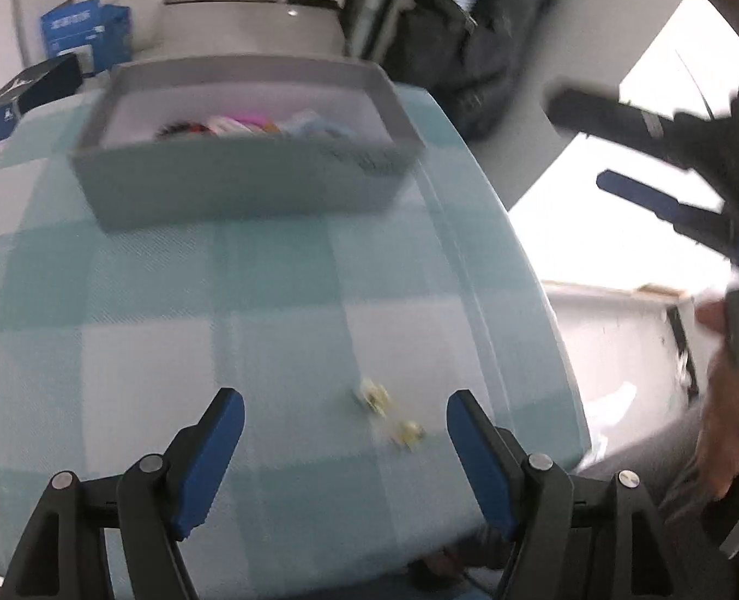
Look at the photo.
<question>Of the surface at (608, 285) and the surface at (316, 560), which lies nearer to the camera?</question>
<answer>The surface at (316, 560).</answer>
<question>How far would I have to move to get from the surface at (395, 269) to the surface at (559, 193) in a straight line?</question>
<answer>384 mm.</answer>
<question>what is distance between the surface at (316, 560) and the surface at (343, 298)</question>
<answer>134 mm.</answer>
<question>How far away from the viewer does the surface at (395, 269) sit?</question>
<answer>199 mm.</answer>
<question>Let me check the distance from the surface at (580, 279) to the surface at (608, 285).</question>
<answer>180 mm.</answer>
